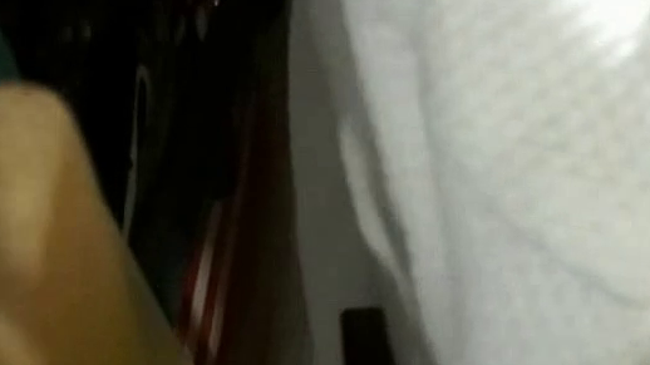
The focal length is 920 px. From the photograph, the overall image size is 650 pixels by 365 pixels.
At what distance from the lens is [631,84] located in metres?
0.11

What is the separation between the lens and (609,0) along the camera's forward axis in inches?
4.15

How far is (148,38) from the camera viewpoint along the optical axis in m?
0.45

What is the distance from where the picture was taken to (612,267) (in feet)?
0.35

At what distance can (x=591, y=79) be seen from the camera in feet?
0.35
